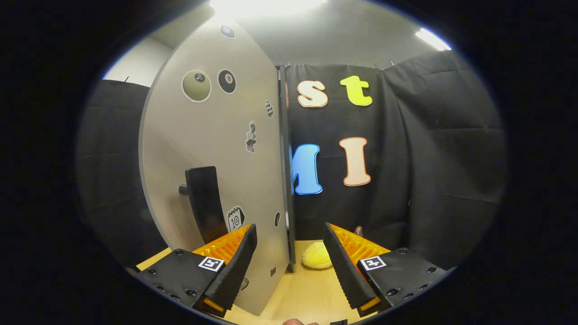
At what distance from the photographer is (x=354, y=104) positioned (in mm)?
760

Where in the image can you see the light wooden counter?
(302,293)

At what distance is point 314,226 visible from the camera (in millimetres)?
805

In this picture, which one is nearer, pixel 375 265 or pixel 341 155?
pixel 375 265

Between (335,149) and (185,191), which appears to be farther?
(335,149)

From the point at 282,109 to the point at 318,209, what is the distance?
63.8 cm

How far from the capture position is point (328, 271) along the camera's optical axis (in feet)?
1.580

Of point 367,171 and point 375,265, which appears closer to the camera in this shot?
point 375,265

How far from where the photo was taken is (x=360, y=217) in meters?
0.776

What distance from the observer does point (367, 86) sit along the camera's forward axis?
74.1cm

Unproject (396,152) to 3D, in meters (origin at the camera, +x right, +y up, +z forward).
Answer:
(0.621, 0.111, 0.729)

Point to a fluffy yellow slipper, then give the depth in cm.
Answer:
(317,255), 52.5 cm

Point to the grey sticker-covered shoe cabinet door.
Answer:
[216, 149]

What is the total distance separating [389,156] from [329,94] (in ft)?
1.823

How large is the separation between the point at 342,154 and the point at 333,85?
1.678ft

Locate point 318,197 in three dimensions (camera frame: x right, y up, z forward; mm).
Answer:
(142, -188, 798)

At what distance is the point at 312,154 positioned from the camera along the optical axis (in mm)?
787

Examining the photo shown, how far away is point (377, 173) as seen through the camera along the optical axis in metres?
0.756

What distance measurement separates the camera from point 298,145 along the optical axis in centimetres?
79.4

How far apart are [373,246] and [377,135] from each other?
0.843 meters
